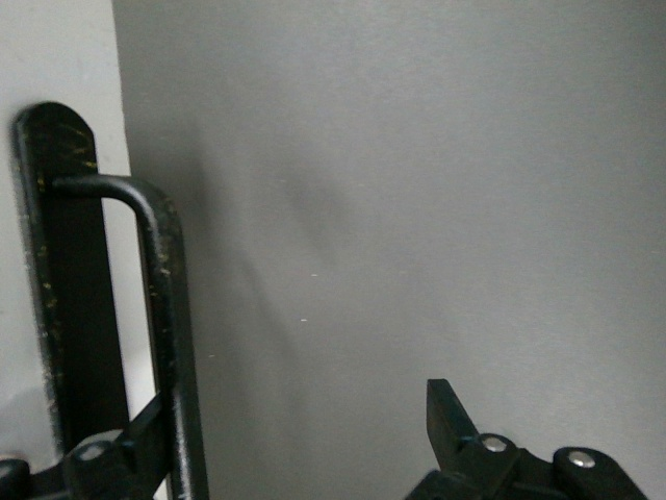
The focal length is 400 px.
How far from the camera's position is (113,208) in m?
0.151

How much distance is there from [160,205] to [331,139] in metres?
0.157

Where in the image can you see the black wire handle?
[155, 313]

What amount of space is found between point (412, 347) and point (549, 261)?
0.340 ft

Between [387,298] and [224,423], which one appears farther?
[224,423]

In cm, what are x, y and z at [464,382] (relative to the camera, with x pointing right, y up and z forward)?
(8.7, -8.7, 27.2)

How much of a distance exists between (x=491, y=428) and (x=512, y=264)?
4.51 inches

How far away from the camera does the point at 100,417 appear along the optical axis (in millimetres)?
142

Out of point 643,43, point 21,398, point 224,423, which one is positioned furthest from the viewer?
point 224,423

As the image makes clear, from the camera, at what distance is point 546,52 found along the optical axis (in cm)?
23.7

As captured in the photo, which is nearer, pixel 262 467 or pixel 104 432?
pixel 104 432

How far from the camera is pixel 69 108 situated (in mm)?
135

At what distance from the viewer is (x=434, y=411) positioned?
0.139 meters

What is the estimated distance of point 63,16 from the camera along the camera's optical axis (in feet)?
0.441

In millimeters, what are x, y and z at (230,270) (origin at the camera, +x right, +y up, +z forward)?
(-73, -11, 278)

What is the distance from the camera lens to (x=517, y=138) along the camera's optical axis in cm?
24.6

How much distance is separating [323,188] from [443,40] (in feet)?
0.378

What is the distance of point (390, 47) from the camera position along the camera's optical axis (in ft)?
0.806
